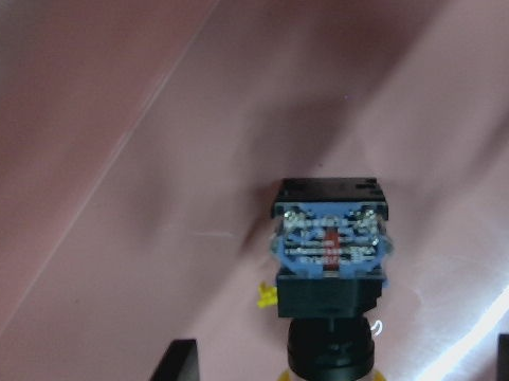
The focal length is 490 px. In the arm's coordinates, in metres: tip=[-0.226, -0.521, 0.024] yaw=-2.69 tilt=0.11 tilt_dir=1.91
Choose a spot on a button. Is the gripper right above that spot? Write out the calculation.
Button: pixel (328, 274)
Where the gripper would land: (344, 347)
Error right in the picture ≈ -0.005 m
Error up in the picture ≈ 0.029 m
Picture right, in the arm's axes = (cos(yaw), sin(yaw)) = (cos(-2.69), sin(-2.69)) = (-0.900, -0.436)
Picture up, in the arm's axes = (-sin(yaw), cos(yaw)) = (0.436, -0.900)
Move = error right × picture right + error up × picture up = -0.005 × (-0.900, -0.436) + 0.029 × (0.436, -0.900) = (0.017, -0.024) m
New position = tip + move = (-0.226, -0.521) + (0.017, -0.024) = (-0.209, -0.545) m
Length of the move = √(0.017² + (-0.024)²) = 0.029 m
Lined up (within 0.02 m)? 0.029 ≥ 0.02, so no
